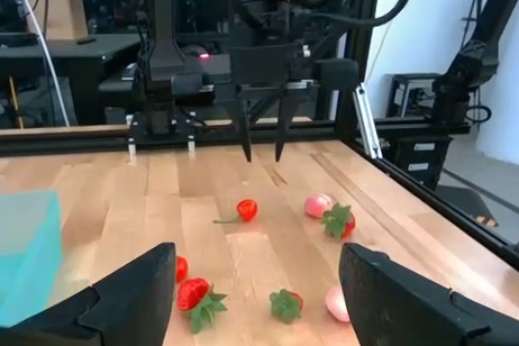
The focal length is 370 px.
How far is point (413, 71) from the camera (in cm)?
332.7
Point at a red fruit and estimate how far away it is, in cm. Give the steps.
Pixel: (194, 287)
Edge pixels: (177, 306), (202, 279)
Size in the image = sqrt((202 - 177)**2 + (306 - 279)**2) = 37 px
Real size ~ 3.0 cm
Depth = focal length * real size / size in the image = 370 * 3.0 / 37 = 30.0 cm
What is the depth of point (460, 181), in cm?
256.0
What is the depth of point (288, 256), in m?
0.382
